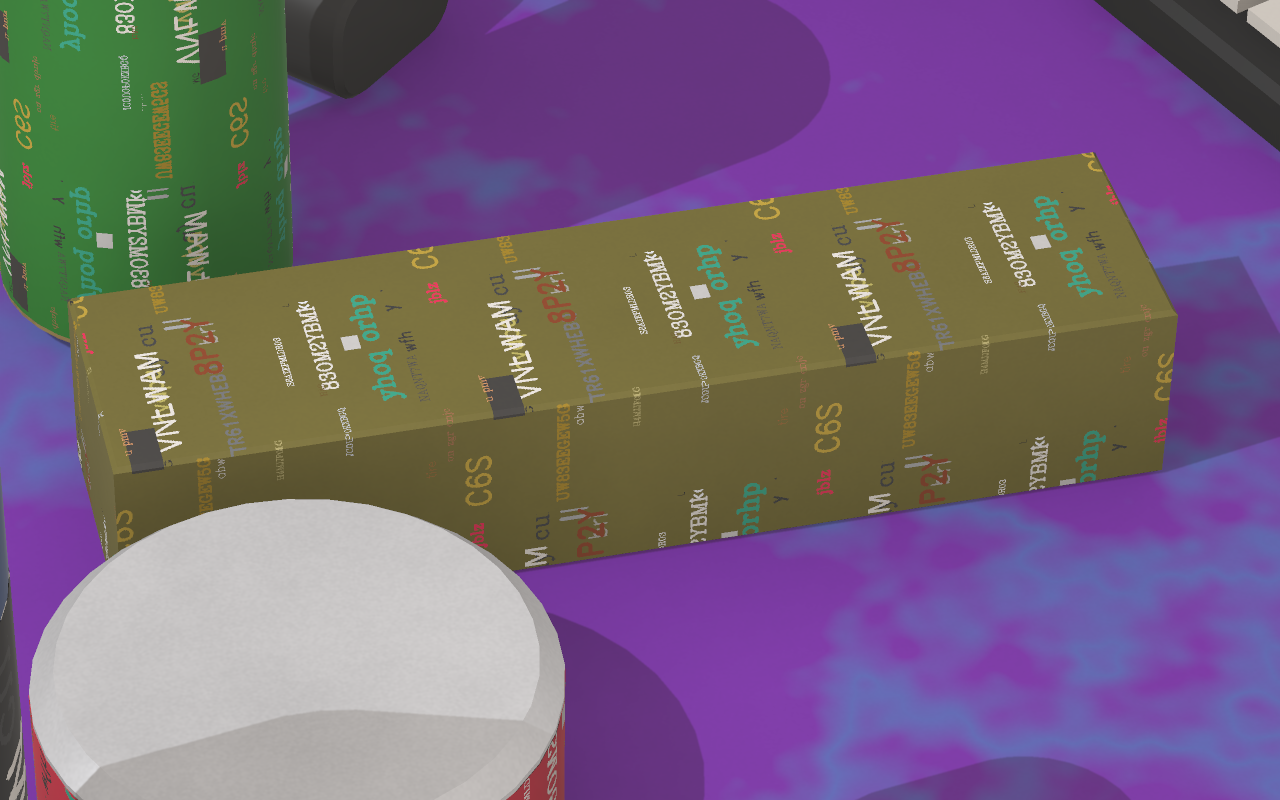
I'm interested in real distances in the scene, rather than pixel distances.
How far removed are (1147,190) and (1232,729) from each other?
145mm

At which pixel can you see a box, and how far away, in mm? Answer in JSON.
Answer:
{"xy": [650, 370], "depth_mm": 906}

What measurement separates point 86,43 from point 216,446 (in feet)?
0.25

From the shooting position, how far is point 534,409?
899 mm

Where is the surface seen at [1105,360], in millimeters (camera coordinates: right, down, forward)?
(80, -7, 924)

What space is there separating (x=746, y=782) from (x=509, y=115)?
0.18m

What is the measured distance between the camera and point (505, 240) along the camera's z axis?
3.059 ft

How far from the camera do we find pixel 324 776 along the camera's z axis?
0.83 meters

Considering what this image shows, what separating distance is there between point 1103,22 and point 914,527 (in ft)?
0.50

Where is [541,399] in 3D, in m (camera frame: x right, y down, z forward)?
(-0.016, 0.000, 0.900)

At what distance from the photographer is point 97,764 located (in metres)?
0.83

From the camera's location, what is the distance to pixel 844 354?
0.91m

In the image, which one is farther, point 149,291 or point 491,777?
point 149,291

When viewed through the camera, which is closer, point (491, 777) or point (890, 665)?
point (491, 777)

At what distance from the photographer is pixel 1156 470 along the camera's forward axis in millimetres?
943

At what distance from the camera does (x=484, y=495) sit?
0.91 meters

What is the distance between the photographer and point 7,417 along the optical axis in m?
0.95
